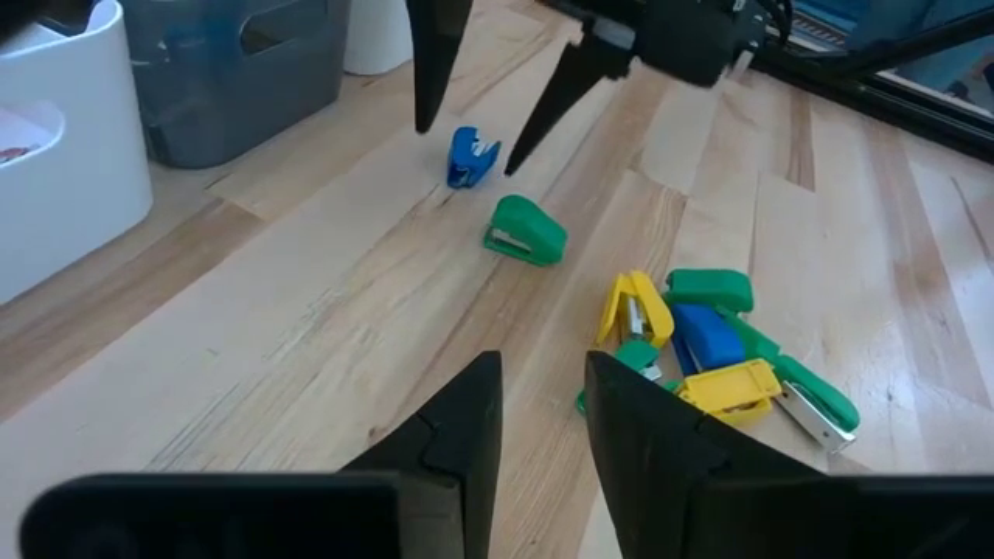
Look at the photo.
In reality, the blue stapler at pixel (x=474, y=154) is 2.6 centimeters wide.
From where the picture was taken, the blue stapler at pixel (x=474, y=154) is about 27.5 centimeters away.
